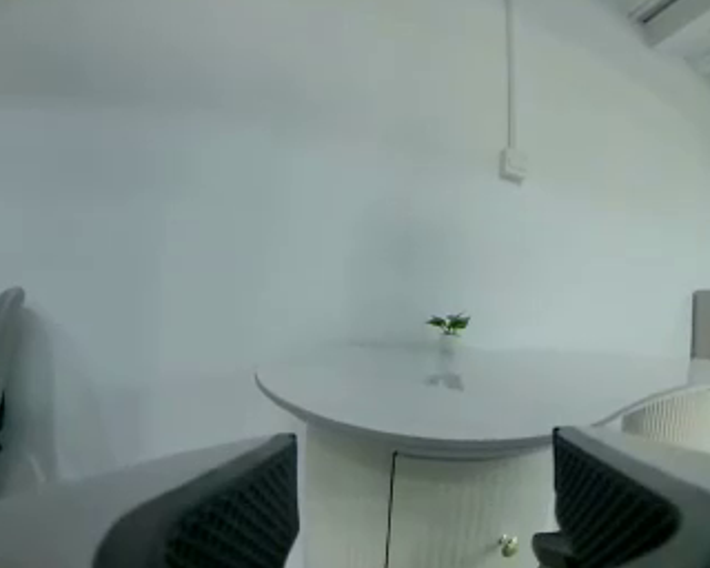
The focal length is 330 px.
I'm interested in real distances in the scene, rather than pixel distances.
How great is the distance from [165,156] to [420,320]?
775 millimetres

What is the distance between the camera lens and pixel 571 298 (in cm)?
93.2

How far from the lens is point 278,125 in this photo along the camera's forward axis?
2.702 ft

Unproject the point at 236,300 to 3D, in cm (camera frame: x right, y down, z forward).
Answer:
(-28.1, 4.0, 79.3)

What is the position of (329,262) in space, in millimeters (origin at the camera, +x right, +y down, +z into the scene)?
(-63, -51, 828)

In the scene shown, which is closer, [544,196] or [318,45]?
[318,45]

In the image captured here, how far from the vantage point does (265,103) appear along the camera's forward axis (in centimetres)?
82.1

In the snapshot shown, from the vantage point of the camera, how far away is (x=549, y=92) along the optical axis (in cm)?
96.6

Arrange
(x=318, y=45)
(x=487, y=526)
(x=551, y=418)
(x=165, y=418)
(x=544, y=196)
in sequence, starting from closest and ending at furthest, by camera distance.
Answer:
(x=551, y=418), (x=487, y=526), (x=165, y=418), (x=318, y=45), (x=544, y=196)

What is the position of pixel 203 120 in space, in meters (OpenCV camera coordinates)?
(-0.405, -0.411, 0.797)

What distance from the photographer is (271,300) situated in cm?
80.5

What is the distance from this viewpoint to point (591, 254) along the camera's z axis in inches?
37.63

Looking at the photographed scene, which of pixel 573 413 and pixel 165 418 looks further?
pixel 165 418

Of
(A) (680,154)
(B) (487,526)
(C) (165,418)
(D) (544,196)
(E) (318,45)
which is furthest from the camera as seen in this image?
(A) (680,154)

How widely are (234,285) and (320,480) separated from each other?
1.706 feet

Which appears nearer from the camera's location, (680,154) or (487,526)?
(487,526)

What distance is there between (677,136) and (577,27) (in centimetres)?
76.9

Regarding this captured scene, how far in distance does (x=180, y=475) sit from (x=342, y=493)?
1.156 ft

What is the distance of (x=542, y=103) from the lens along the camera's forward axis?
37.64 inches

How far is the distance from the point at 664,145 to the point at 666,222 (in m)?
0.411

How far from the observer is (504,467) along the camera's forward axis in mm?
306

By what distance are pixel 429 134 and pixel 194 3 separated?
829 mm

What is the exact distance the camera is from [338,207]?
0.837 metres
